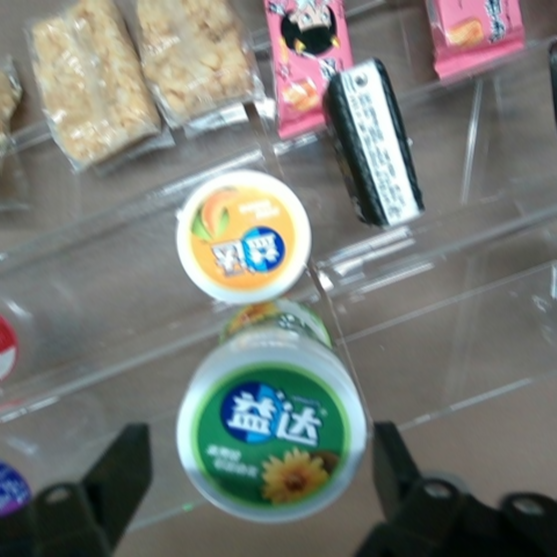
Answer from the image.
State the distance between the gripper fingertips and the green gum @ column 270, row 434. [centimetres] 3.0 cm.
